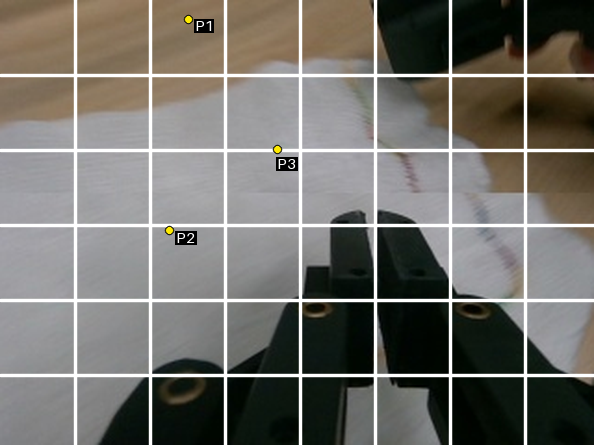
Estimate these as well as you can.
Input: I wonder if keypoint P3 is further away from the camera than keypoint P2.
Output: yes
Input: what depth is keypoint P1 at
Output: 21.4 centimeters
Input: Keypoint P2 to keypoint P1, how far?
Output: 13.1 centimeters
